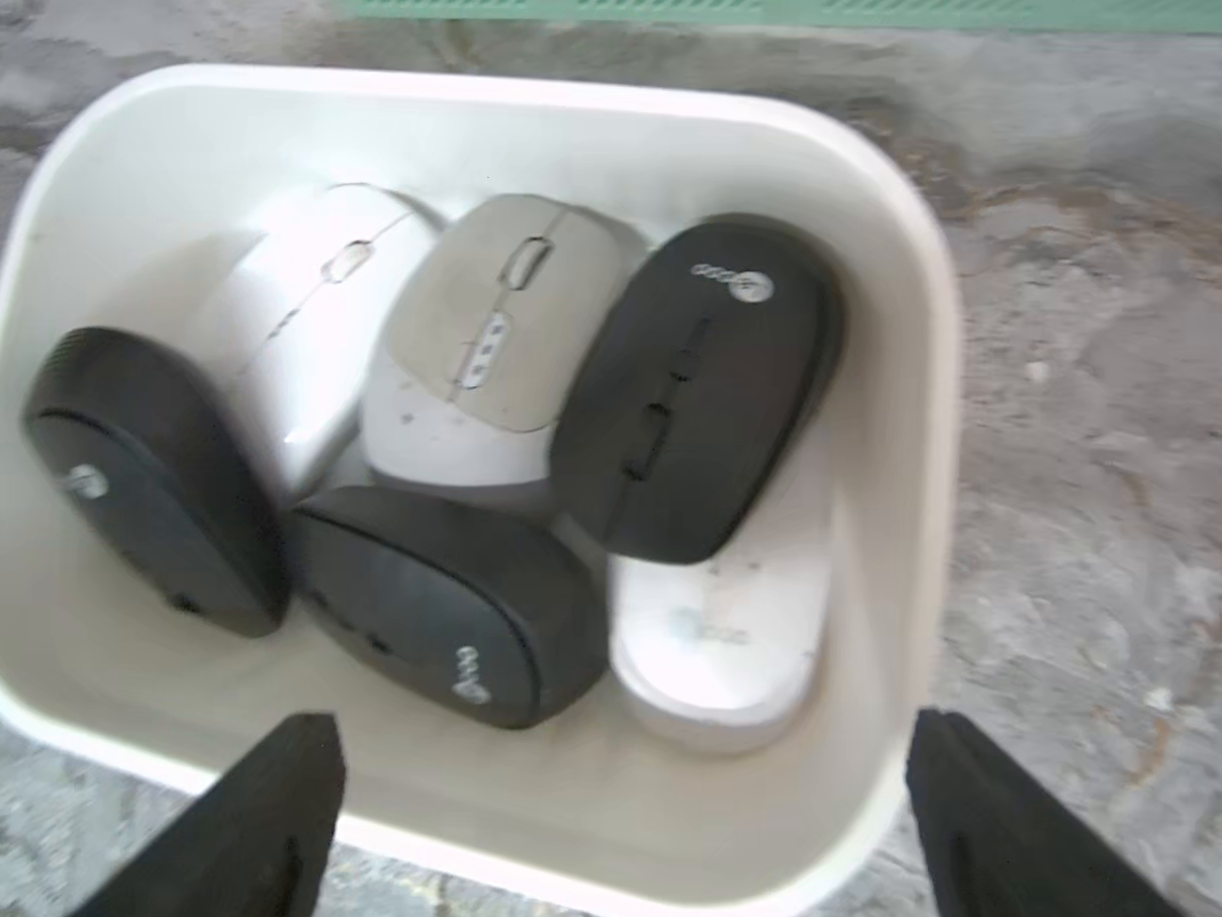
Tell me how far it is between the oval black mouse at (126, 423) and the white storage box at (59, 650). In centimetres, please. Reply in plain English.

The real-world distance between the oval black mouse at (126, 423) and the white storage box at (59, 650) is approximately 6.1 cm.

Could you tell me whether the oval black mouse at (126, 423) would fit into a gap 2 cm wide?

No

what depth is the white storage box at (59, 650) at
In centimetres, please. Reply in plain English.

From the viewpoint of this photo, the white storage box at (59, 650) is 18.3 cm away.

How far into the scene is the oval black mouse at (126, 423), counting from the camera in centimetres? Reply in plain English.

The camera is separated from the oval black mouse at (126, 423) by 18.2 cm.

